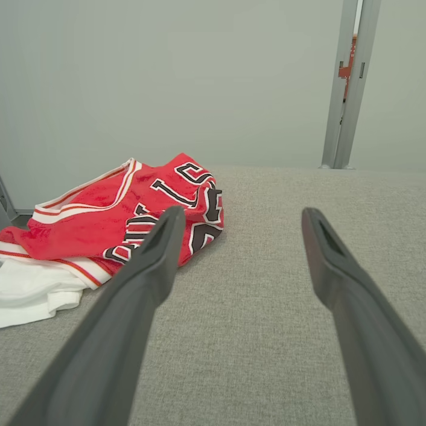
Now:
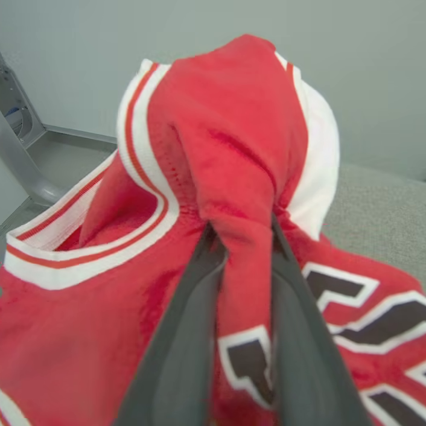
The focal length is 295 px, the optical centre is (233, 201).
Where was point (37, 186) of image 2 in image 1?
hidden
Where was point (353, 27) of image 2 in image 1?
[232, 106]
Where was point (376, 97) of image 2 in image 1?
[259, 145]
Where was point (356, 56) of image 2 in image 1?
[239, 122]
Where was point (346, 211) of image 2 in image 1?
[220, 172]
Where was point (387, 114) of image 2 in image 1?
[270, 155]
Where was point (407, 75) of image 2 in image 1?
[272, 128]
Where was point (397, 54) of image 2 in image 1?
[262, 117]
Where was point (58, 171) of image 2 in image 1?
hidden
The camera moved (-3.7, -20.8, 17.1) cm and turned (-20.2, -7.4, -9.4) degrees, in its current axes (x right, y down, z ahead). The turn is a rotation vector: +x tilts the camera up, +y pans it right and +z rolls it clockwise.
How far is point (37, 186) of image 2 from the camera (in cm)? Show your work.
In image 1: hidden, so can't triangulate
Depth ≈ 60.3 cm
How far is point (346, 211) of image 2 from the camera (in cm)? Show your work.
In image 1: (220, 172)
Lens distortion: small
With the camera's turn undone = (220, 172) rotated by (20.2, 7.4, 9.4) degrees = (274, 60)
Disparity in y = 60 - 211 = -151 px
Pixels from centre = 60 - 201 = -141 px
Depth = (focal length * move down - pixels from centre * move ahead) / disparity = (295 * (-20.8) - (-141) * 17.1) / (-151) = (-6136 - (-2411.1)) / (-151) = -3724.9 / (-151) = 24.7 cm
